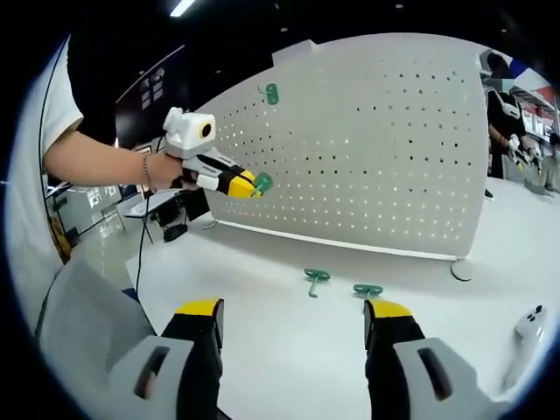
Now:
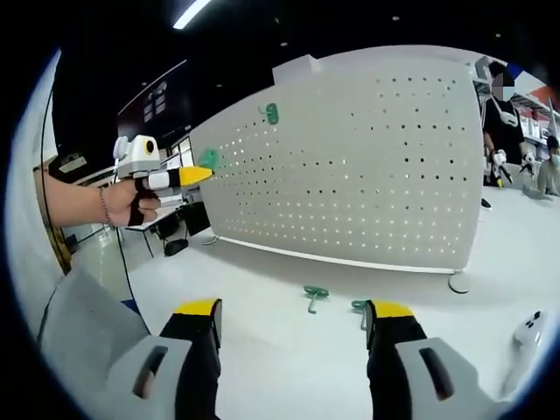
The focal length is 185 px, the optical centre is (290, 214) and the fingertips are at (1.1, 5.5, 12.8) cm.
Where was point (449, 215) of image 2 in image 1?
[453, 200]
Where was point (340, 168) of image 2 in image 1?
[342, 148]
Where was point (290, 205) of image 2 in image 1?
[290, 186]
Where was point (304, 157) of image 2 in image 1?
[304, 137]
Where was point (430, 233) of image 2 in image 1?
[434, 217]
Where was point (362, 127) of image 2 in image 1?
[365, 108]
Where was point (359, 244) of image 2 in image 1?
[361, 227]
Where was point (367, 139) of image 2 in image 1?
[369, 120]
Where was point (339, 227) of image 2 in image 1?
[340, 208]
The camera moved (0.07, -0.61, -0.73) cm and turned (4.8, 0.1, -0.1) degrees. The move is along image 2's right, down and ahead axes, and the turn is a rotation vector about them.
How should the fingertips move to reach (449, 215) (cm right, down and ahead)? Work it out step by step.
In image 1: (453, 200)
Lens distortion: too large to triangulate
Estimated depth ~ 21.8 cm
Right of the camera ~ 25.9 cm
Down from the camera ~ 0.2 cm
Offset = (right, down, depth) - fingertips = (25.9, 0.2, 21.8) - (1.1, 5.5, 12.8) = (24.8, -5.3, 9.0) cm
Between the fingers? no
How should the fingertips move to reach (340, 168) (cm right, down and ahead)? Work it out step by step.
In image 1: (342, 148)
Lens distortion: small
Without the rotation = (342, 148) rotated by (-4.8, -0.1, 0.1) degrees = (340, 165)
Parallax in y = 165 - 168 = -3 px, too small to triangulate
Estimated depth ~ 29.9 cm
Right of the camera ~ 8.6 cm
Down from the camera ~ -7.9 cm
Offset = (right, down, depth) - fingertips = (8.6, -7.9, 29.9) - (1.1, 5.5, 12.8) = (7.5, -13.4, 17.1) cm
Between the fingers? no
